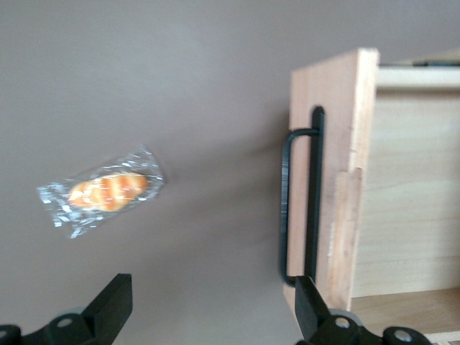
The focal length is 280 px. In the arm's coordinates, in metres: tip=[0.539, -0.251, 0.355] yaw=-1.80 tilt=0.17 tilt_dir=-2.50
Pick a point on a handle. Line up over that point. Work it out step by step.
Handle: at (315, 132)
Going straight down, the gripper lands at: (198, 153)
Gap right in the picture: about 0.098 m
Gap up in the picture: about 0.065 m
Picture right, in the arm's axes = (cos(yaw), sin(yaw)) = (cos(-1.80), sin(-1.80)) = (-0.227, -0.974)
Picture up, in the arm's axes = (-sin(yaw), cos(yaw)) = (0.974, -0.227)
Move = gap right * picture right + gap up * picture up = 0.098 * (-0.227, -0.974) + 0.065 * (0.974, -0.227) = (0.041, -0.110) m
Goal = tip + move = (0.539, -0.251) + (0.041, -0.110) = (0.580, -0.361) m
Length of the move = sqrt(0.041^2 + (-0.110)^2) = 0.117 m
Lined up already (within 0.02 m)? 0.117 >= 0.02, so no
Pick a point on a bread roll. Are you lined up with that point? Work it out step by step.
Bread roll: at (108, 193)
Going straight down, the gripper lands at: (198, 153)
Gap right in the picture: about -0.151 m
Gap up in the picture: about -0.053 m
Picture right, in the arm's axes = (cos(yaw), sin(yaw)) = (cos(-1.80), sin(-1.80)) = (-0.227, -0.974)
Picture up, in the arm's axes = (-sin(yaw), cos(yaw)) = (0.974, -0.227)
Move = gap right * picture right + gap up * picture up = -0.151 * (-0.227, -0.974) + (-0.053) * (0.974, -0.227) = (-0.017, 0.159) m
Goal = tip + move = (0.539, -0.251) + (-0.017, 0.159) = (0.522, -0.092) m
Length of the move = sqrt((-0.017)^2 + 0.159^2) = 0.160 m
Lined up (within 0.02 m)? 0.160 >= 0.02, so no
